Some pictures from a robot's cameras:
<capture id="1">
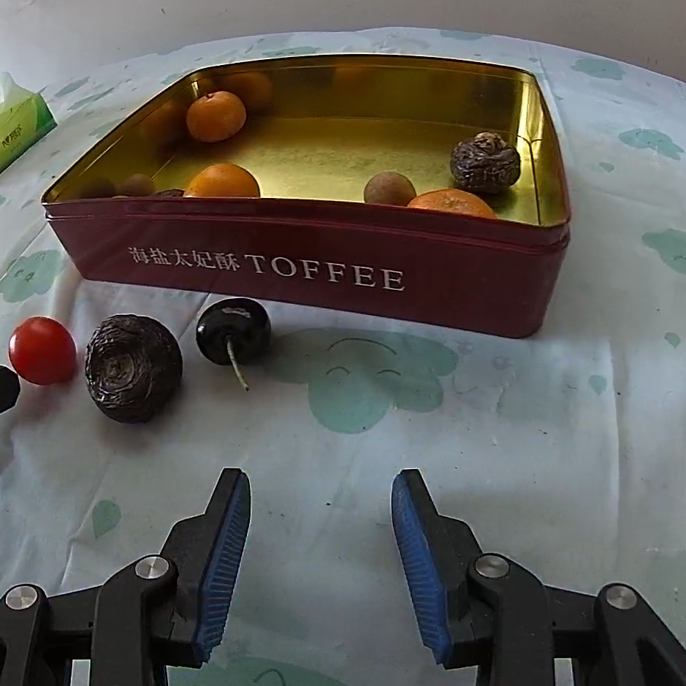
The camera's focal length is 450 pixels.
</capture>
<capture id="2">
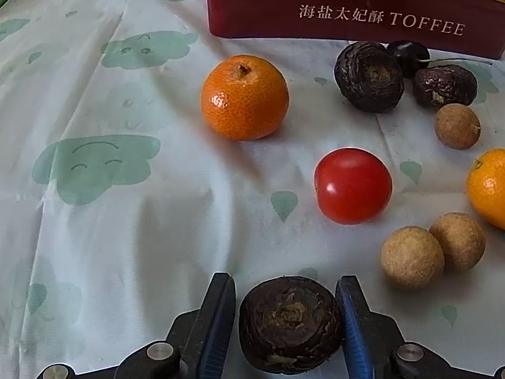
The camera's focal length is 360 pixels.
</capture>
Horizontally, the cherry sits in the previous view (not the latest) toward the left.
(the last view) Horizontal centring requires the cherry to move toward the left.
